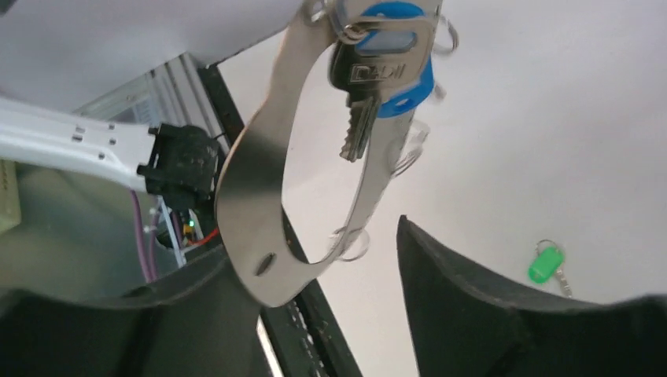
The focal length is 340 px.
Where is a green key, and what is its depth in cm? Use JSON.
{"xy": [550, 259], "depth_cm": 39.0}
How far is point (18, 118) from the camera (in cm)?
31.9
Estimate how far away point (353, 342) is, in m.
0.400
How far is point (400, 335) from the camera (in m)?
0.395
